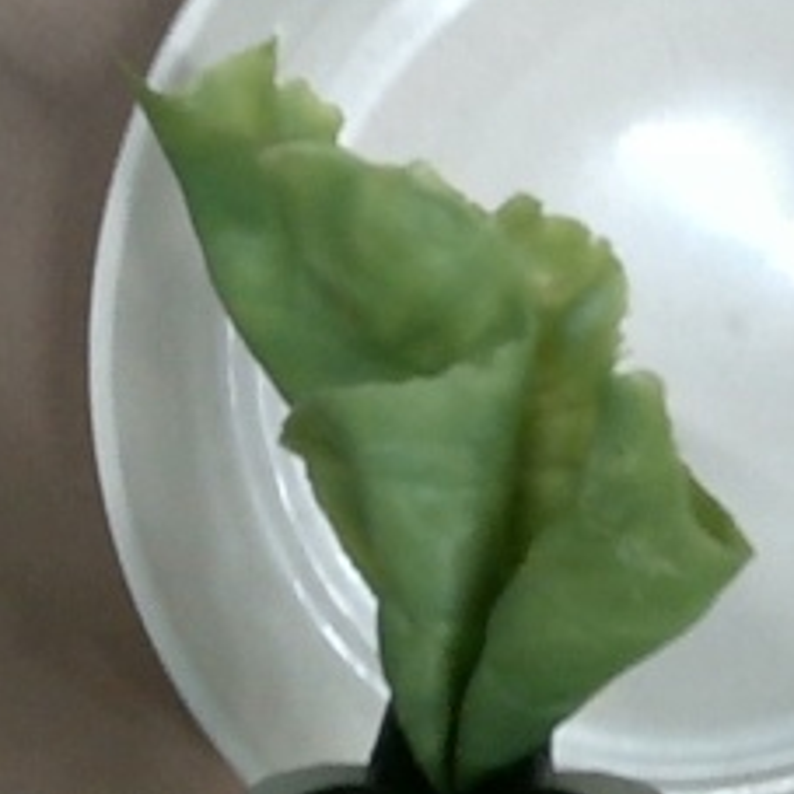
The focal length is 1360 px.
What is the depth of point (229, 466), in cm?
19.7
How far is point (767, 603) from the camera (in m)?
0.227
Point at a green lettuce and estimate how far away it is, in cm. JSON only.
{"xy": [501, 484], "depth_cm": 12.6}
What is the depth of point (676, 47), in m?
0.215
